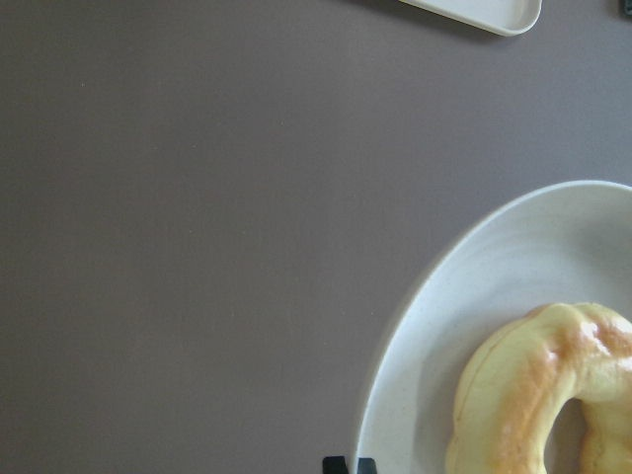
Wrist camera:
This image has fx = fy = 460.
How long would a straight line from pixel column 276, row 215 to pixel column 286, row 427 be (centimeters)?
about 15.4 cm
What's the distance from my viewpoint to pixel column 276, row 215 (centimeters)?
about 33.7 cm
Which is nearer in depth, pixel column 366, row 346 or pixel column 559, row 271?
pixel column 559, row 271
